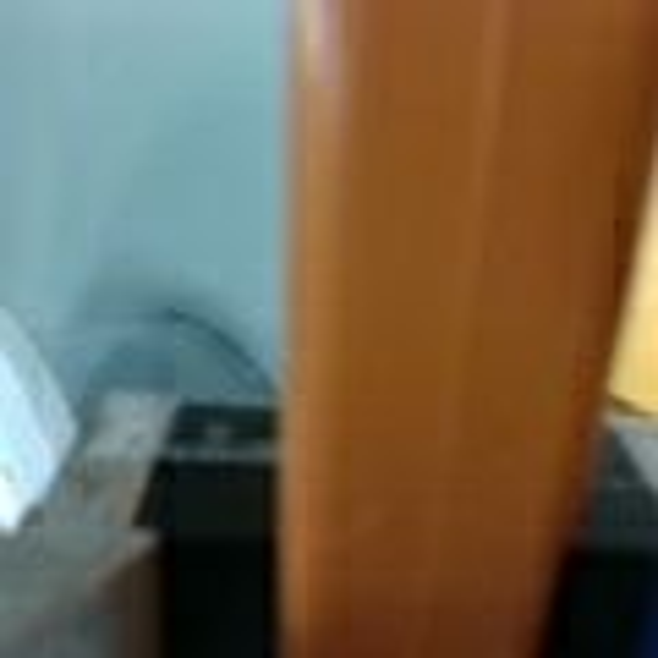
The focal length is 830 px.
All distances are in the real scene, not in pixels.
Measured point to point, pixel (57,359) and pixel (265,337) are 8.5cm apart.
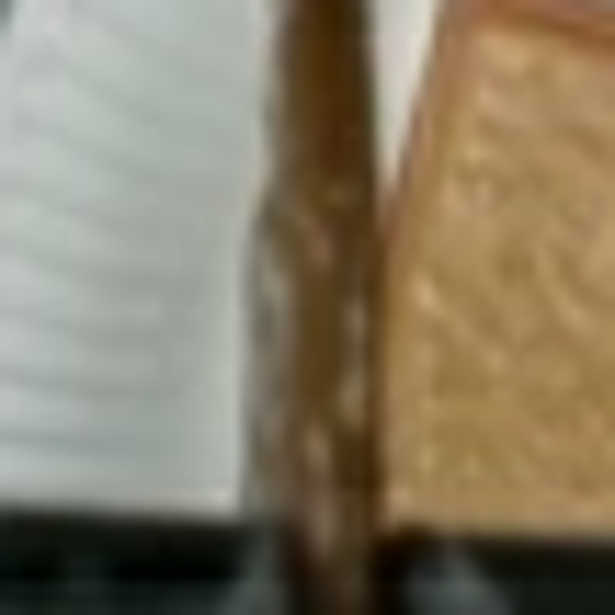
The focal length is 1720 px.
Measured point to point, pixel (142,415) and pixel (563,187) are 7.6cm apart.
